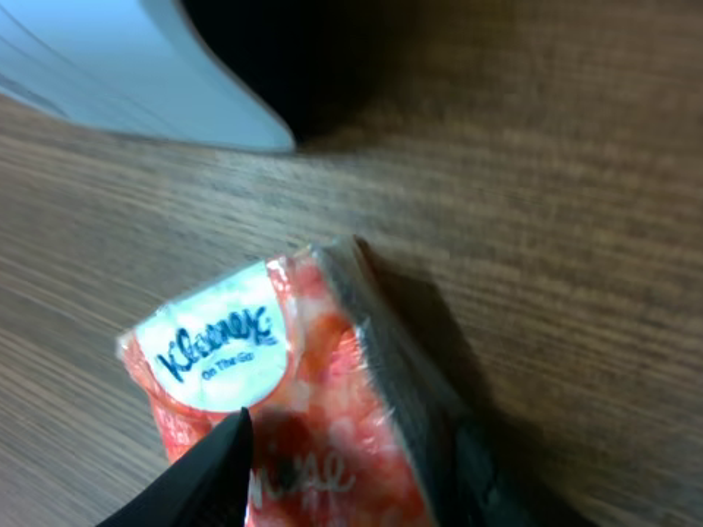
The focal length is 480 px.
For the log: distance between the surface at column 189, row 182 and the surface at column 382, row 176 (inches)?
2.2 inches

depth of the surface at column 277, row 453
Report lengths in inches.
3.6 inches

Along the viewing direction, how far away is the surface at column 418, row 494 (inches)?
3.3 inches

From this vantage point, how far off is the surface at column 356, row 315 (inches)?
3.6 inches

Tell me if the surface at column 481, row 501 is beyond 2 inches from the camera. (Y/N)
Y

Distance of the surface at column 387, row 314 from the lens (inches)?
4.1 inches

